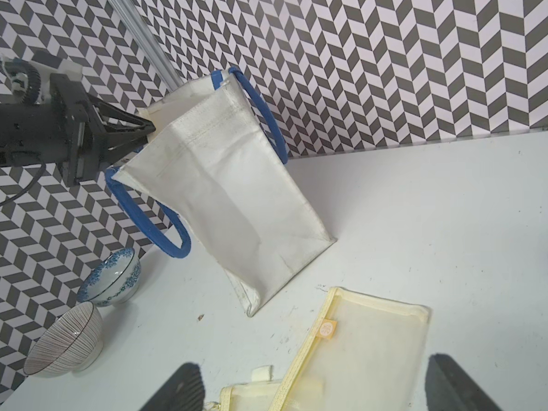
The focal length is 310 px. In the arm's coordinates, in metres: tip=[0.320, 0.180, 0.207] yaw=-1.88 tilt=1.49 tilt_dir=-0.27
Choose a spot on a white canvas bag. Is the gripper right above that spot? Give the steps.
White canvas bag: at (237, 199)
Going straight down, the gripper lands: below the picture
Offset right in the picture ≈ -0.104 m
Offset up in the picture ≈ 0.257 m
Picture right, in the arm's axes = (cos(yaw), sin(yaw)) = (cos(-1.88), sin(-1.88)) = (-0.304, -0.953)
Picture up, in the arm's axes = (-sin(yaw), cos(yaw)) = (0.953, -0.304)
Move = offset right · picture right + offset up · picture up = -0.104 · (-0.304, -0.953) + 0.257 · (0.953, -0.304) = (0.277, 0.021) m
Target = tip + move = (0.320, 0.180) + (0.277, 0.021) = (0.597, 0.201) m
Length of the move = √(0.277² + 0.021²) = 0.278 m
Lined up (within 0.02 m)? 0.278 ≥ 0.02, so no
